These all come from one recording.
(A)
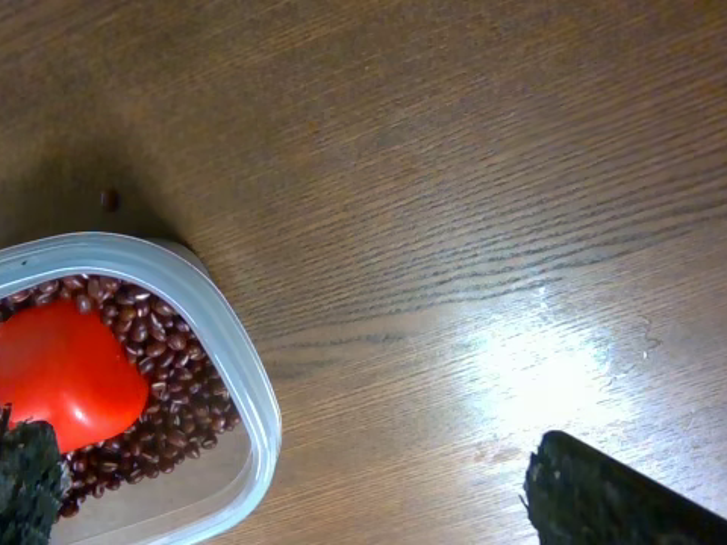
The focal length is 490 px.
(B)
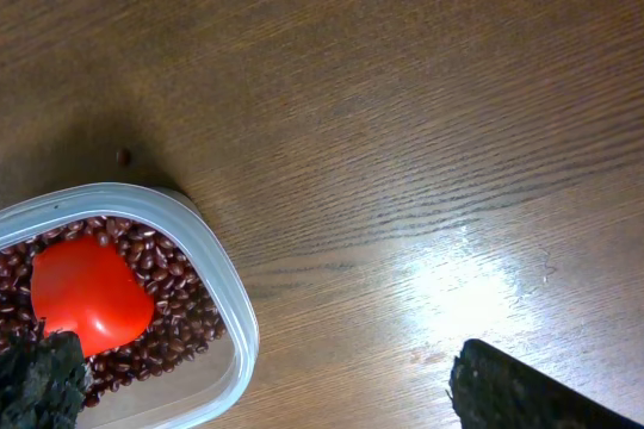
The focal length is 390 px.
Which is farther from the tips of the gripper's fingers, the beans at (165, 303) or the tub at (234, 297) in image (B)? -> The beans
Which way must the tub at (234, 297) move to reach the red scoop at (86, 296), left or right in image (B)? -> Left
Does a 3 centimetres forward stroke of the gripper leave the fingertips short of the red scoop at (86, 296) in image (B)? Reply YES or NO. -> YES
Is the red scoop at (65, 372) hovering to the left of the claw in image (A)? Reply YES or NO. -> YES
